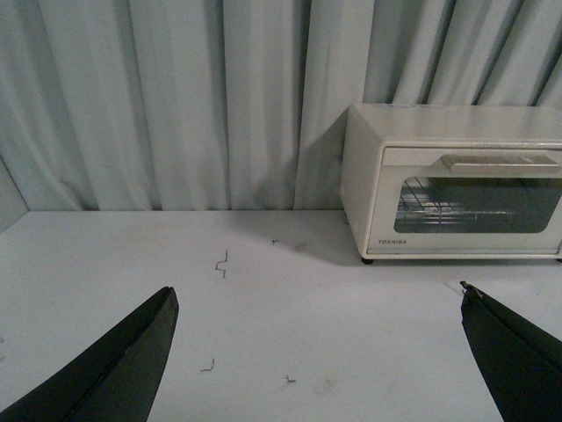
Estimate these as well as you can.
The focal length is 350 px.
Tell me which of point (225, 359) and point (232, 287) is more distant from the lens. -> point (232, 287)
need distance point (448, 32) to point (360, 92)
Report lengths in millimeters. -> 152
In terms of distance to the camera, which is greater: point (116, 96) or point (313, 398)? -> point (116, 96)
At what distance from the camera does point (448, 32) appear, in millimeters? -> 521
Could you estimate how far point (360, 92) is from the camera, in millimeters? -> 556
